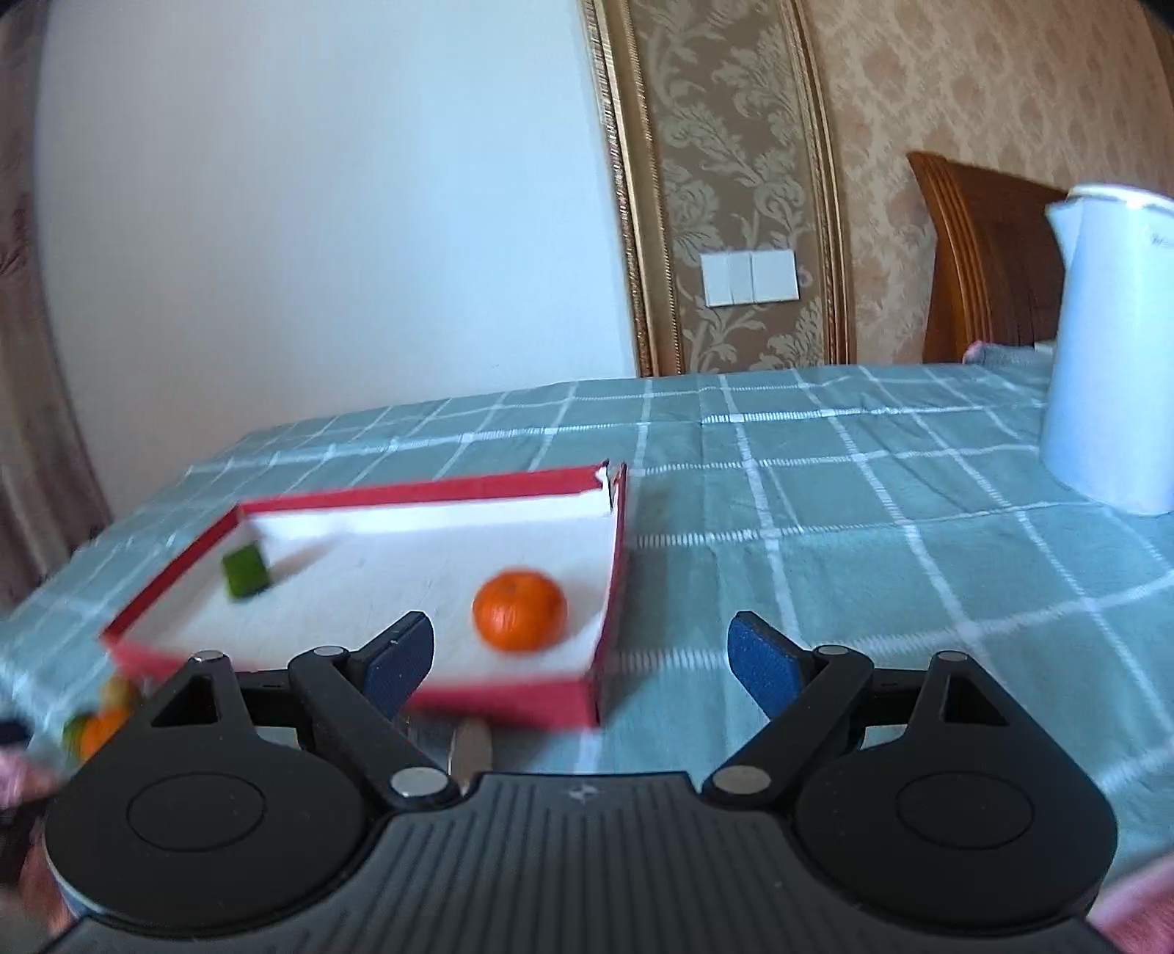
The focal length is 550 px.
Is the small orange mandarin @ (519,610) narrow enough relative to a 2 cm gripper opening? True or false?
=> false
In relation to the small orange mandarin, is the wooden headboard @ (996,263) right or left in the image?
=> right
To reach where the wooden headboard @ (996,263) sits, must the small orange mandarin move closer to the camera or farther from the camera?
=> farther
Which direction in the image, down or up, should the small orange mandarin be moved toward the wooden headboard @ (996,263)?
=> up
